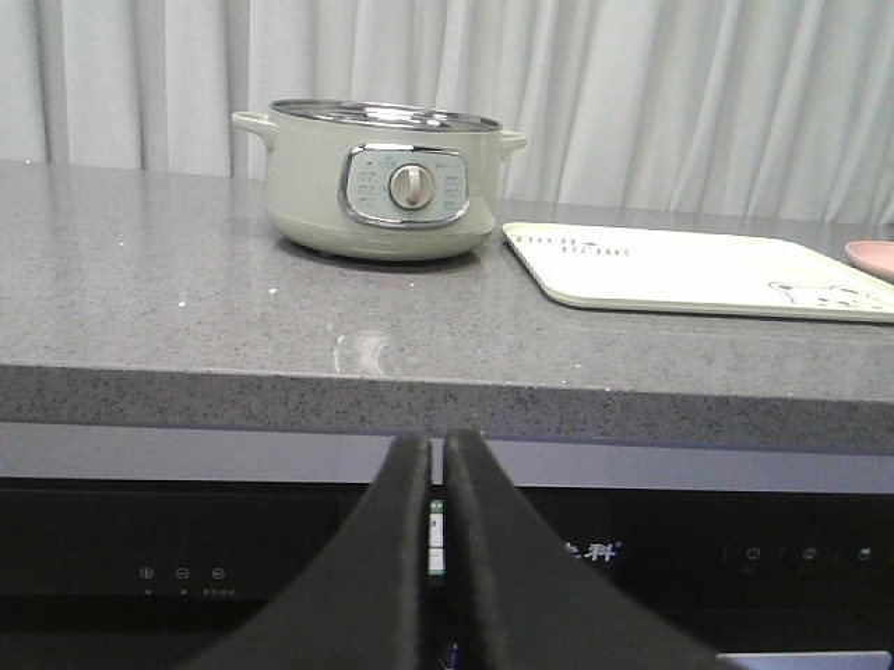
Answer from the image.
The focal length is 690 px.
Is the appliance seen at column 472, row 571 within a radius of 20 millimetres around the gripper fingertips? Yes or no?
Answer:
no
